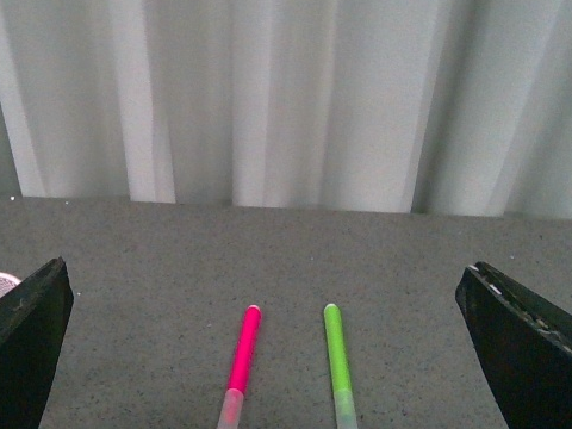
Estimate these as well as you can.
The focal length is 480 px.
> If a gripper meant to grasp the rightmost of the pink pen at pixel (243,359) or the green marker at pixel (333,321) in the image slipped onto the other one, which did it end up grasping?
the pink pen
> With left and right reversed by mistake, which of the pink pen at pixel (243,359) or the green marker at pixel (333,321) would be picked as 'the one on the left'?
the green marker
